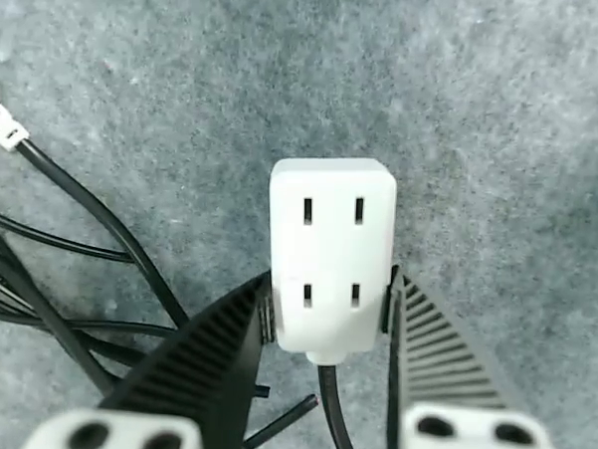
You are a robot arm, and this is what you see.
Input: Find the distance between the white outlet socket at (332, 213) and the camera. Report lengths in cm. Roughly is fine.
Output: About 12 cm from the camera.
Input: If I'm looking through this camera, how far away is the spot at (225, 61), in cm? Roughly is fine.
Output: That's 14 cm.
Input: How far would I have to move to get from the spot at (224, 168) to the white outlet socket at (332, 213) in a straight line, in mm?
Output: It comes to 55 mm.
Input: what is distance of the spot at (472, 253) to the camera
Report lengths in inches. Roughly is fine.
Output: Roughly 6 in from the viewpoint.
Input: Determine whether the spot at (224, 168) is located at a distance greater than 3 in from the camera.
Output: yep
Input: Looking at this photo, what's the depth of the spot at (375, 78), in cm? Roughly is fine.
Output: Its depth is about 14 cm.
